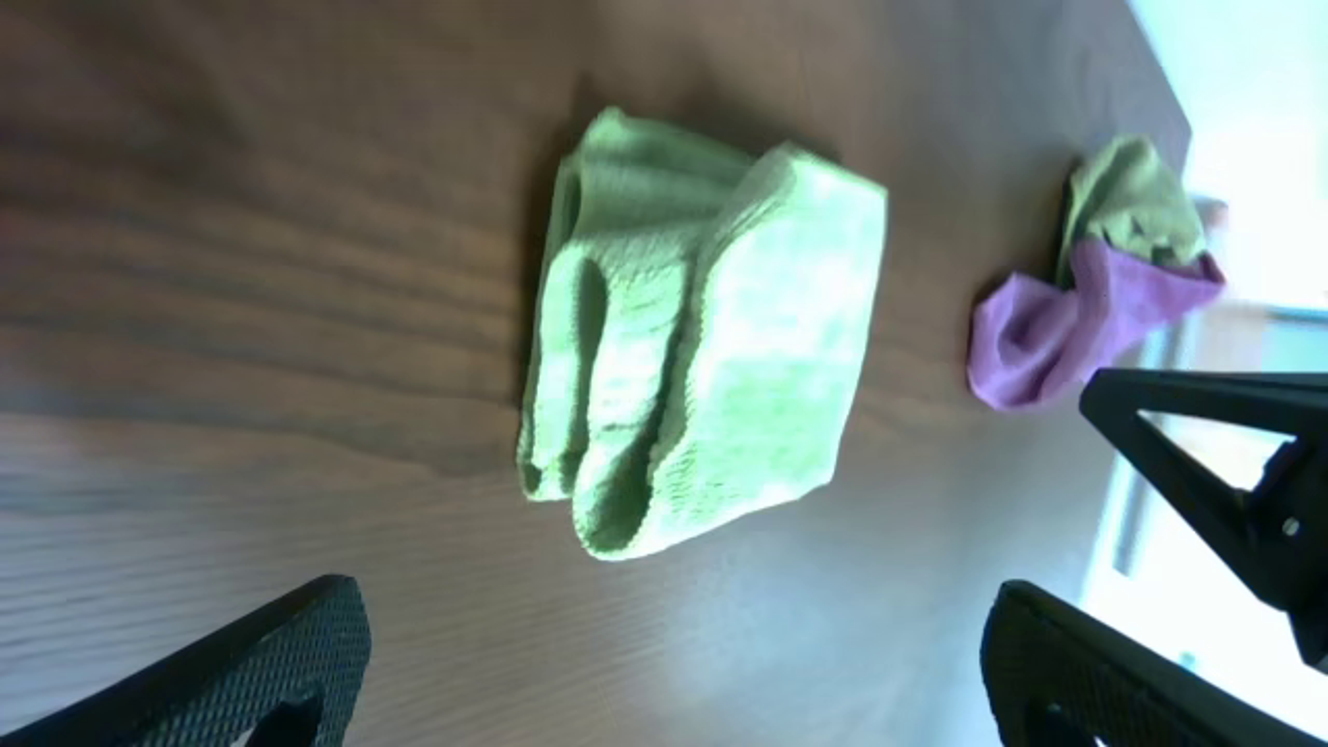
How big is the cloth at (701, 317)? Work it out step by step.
Physical size ≈ 14.2 cm
Endpoints: (660, 548), (732, 149)
Size in pixels = √((732 − 660)² + (548 − 149)²) = 405 px
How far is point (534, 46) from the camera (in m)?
0.189
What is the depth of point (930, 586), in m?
0.483
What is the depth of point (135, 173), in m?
0.133
